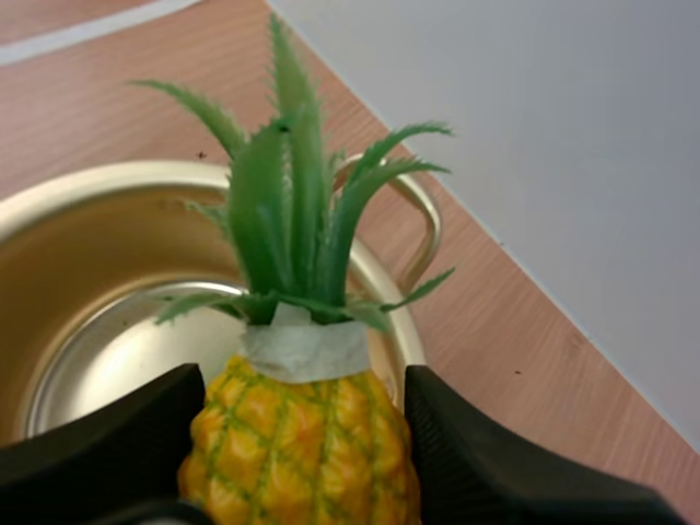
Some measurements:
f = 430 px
3D distance between the point at (548,241) and the point at (492,70) (cm): 10.5
3D distance between the point at (233,97) and the point at (358,41) (cm): 8.8
3D distance between the point at (124,235) and the point at (123,60) (cm): 15.1
farther target (the point at (492,70), the point at (494,205)): point at (494,205)
camera-to-point at (358,41) distance (cm): 27.0
the point at (548,241) camera distance (cm): 25.7
